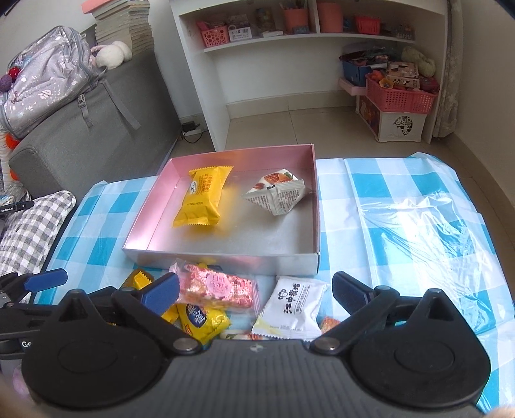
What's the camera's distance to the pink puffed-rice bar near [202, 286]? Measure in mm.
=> Depth: 223 millimeters.
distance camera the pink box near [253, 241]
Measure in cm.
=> Depth: 31.1 centimeters.
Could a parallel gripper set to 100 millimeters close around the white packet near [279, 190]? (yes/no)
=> Yes.
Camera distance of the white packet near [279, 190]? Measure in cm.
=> Somewhere near 29.2 centimeters.
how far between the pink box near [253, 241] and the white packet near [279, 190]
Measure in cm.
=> 7.4 centimeters or so.
